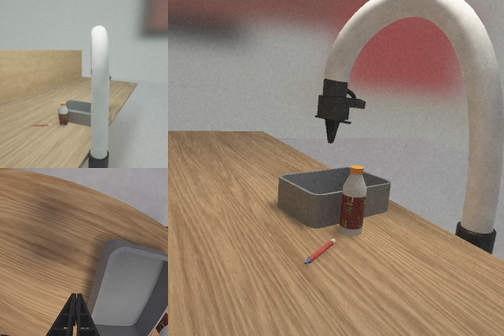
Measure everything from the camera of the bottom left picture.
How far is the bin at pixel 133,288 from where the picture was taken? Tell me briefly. Somewhere near 28.1 centimetres.
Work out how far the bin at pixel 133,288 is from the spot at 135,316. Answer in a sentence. My estimate is 11.4 centimetres.
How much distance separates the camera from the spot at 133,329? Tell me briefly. Roughly 29.6 centimetres from the viewpoint.
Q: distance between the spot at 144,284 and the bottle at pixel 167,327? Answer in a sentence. I get 13.7 centimetres.
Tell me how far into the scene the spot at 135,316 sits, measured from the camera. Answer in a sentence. The spot at 135,316 sits about 30.7 centimetres away.
